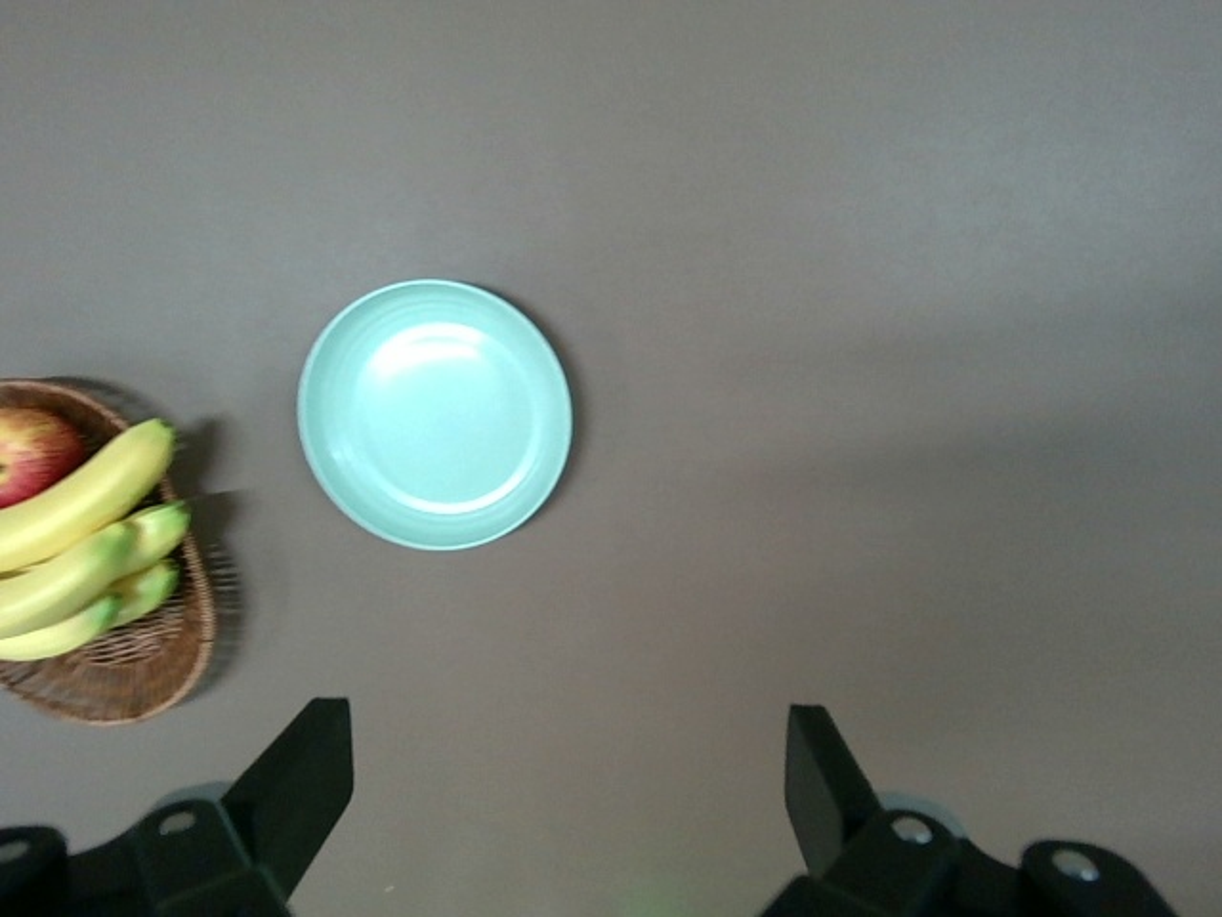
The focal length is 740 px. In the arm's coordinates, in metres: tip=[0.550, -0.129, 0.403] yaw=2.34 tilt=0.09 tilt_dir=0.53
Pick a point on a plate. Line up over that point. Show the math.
Plate: at (434, 405)
Spot straight below the gripper: (614, 456)
Gap right in the image ≈ -0.134 m
Gap up in the image ≈ 0.042 m
Image right, in the arm's axes = (cos(yaw), sin(yaw)) = (cos(2.34), sin(2.34)) = (-0.696, 0.718)
Image up, in the arm's axes = (-sin(yaw), cos(yaw)) = (-0.718, -0.696)
Move = gap right · image right + gap up · image up = -0.134 · (-0.696, 0.718) + 0.042 · (-0.718, -0.696) = (0.063, -0.125) m
Target = tip + move = (0.550, -0.129) + (0.063, -0.125) = (0.613, -0.254) m
Length of the move = √(0.063² + (-0.125)²) = 0.140 m
Already lined up (within 0.02 m)? 0.140 ≥ 0.02, so no
